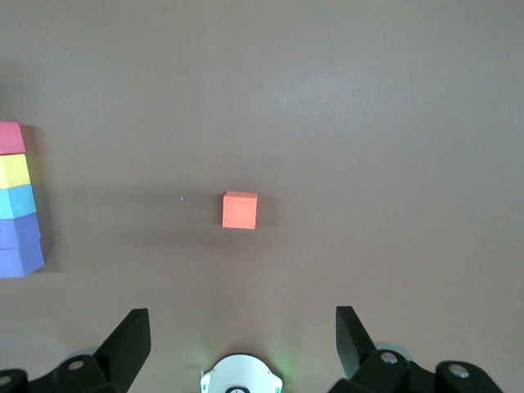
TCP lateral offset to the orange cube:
left by 3.1 centimeters
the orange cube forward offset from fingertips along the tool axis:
43.6 centimeters
